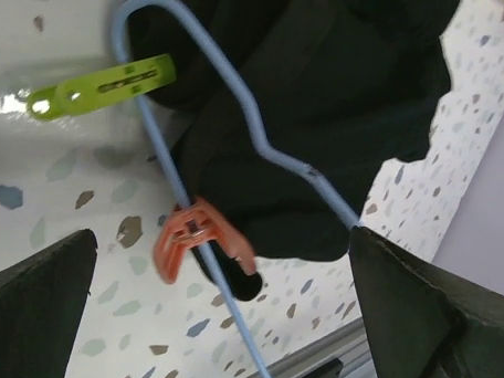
Euclidean distance, fingertips → the orange clip located at (191, 226) (millimeters)?

44

what sideways move puts the gripper in line with the green clip located at (86, 93) (millimeters)?

48 to the left

How far must the jaws travel forward to reach the level of the green clip located at (86, 93) (millimeters)?

38

